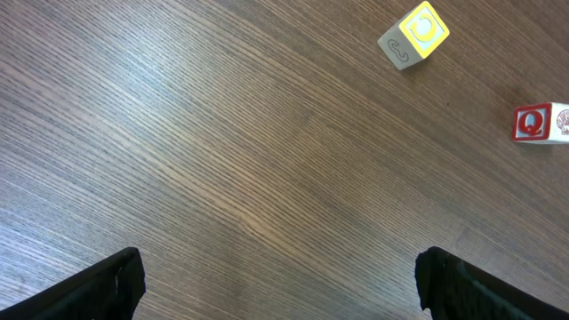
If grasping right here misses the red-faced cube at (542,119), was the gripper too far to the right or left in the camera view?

left

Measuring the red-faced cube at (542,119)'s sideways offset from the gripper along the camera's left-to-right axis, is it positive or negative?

positive

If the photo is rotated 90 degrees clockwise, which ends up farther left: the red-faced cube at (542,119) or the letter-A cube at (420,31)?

the red-faced cube

